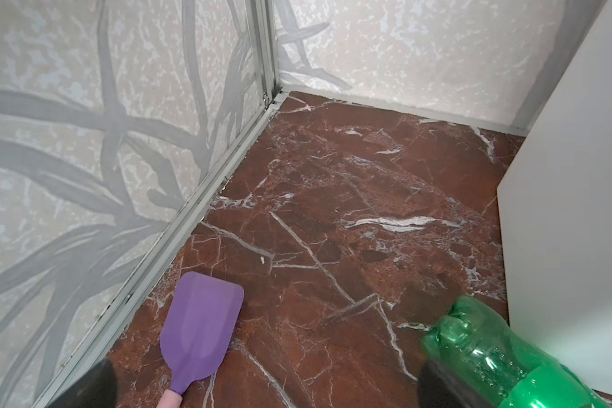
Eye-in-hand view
TCP centering move for the green bottle at 532,386 (inches)	right 6.9 and down 4.1
lateral correction for the purple spatula at 202,325	left
forward reach from fingertips to the green bottle at 532,386 (inches)	2.6
